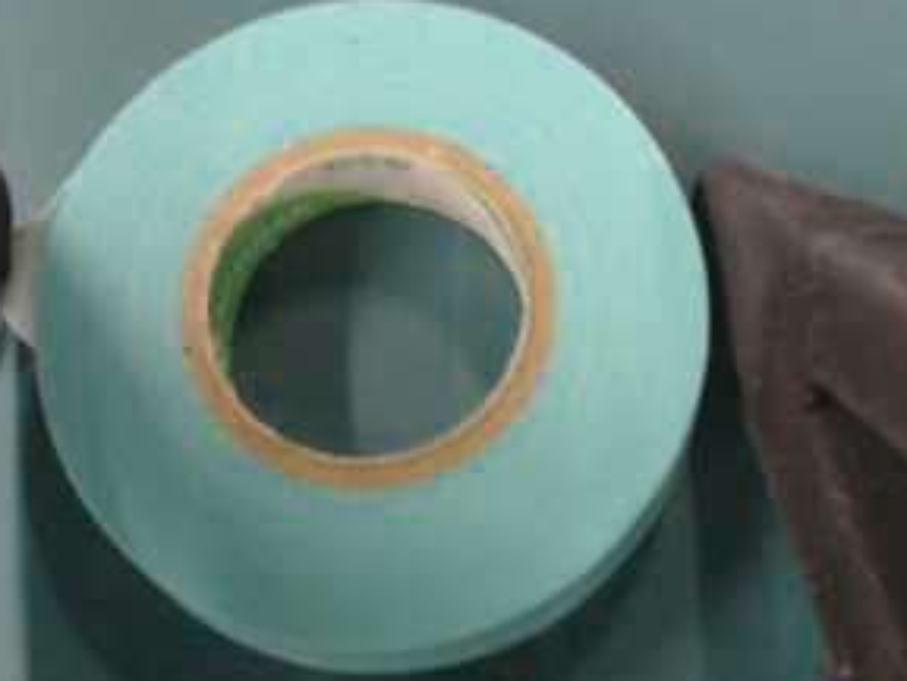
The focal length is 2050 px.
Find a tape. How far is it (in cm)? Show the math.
Location: (414, 559)
Endpoints: (141, 566), (613, 93)
Apparent span = √((613 − 141)² + (566 − 93)²) = 668 px
Actual span ≈ 5.3 cm
Depth = focal length × actual span / apparent span = 2050 × 5.3 / 668 = 16.3 cm
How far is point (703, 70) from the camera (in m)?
0.174
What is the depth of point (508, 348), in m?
0.168
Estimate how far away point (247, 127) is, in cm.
16.7
